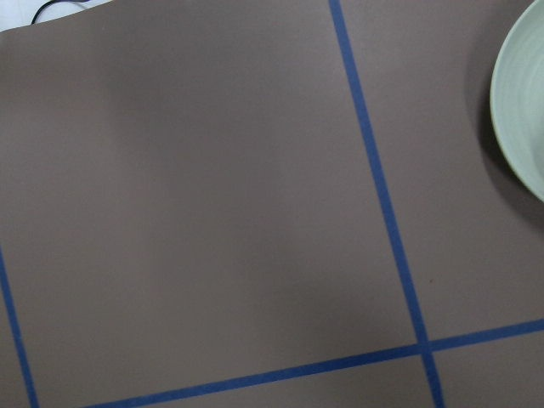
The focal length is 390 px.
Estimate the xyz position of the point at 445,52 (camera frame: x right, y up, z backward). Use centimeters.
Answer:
(15.7, 13.6, -35.4)

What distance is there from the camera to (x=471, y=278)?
0.35 metres

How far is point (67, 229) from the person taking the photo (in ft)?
1.32

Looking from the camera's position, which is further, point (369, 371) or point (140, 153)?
point (140, 153)

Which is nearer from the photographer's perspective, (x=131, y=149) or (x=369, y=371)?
(x=369, y=371)

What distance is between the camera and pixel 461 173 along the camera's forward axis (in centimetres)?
35.0

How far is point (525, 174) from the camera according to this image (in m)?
0.32

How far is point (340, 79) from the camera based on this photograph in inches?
14.47

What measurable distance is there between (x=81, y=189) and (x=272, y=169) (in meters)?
0.20

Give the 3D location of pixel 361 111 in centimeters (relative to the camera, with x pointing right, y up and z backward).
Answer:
(8.3, 8.4, -36.4)

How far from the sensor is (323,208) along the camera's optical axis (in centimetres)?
36.7

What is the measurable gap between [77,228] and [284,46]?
275mm

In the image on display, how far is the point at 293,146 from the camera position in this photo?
14.65 inches

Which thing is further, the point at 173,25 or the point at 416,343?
the point at 173,25

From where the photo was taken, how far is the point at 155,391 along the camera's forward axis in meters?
0.39

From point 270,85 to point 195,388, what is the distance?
302 millimetres

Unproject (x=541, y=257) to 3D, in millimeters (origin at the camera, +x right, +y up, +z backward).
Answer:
(234, -47, -340)

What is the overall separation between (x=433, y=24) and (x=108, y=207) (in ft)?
1.17

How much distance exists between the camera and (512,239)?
343mm

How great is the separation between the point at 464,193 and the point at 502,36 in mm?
144

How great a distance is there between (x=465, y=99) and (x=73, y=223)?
39.7 centimetres
